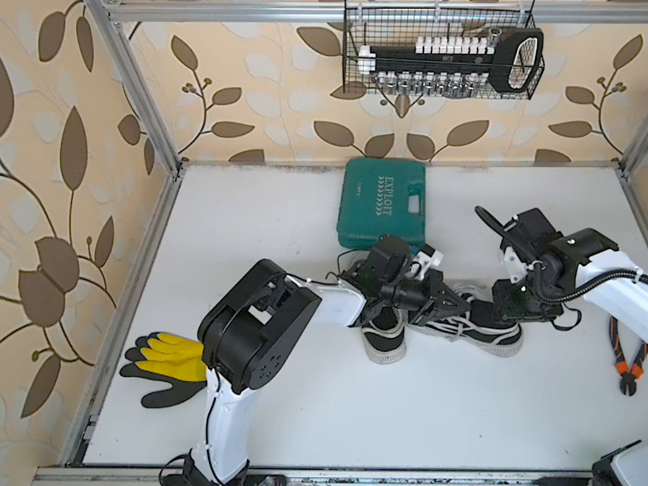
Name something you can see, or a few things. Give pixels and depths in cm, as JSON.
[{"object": "green plastic tool case", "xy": [381, 198], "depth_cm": 109.2}]
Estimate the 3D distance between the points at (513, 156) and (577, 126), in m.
0.167
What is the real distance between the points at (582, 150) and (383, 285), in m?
0.749
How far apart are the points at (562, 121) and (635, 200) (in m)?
0.289
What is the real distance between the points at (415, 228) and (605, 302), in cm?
51.4
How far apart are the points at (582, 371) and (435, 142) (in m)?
0.621
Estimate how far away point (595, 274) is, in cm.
57.1
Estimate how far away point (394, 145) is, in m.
1.229
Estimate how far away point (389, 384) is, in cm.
88.2
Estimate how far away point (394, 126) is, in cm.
117.5
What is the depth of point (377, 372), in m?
0.884
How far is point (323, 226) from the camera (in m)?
1.051
